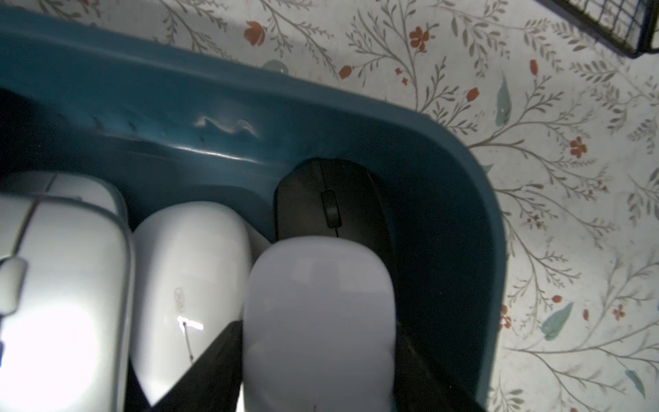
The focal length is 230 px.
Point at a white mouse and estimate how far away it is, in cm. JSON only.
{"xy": [319, 319], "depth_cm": 8.3}
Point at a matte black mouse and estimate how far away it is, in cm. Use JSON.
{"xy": [328, 202], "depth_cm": 11.2}
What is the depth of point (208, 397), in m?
0.064
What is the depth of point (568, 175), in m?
0.171
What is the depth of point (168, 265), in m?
0.097
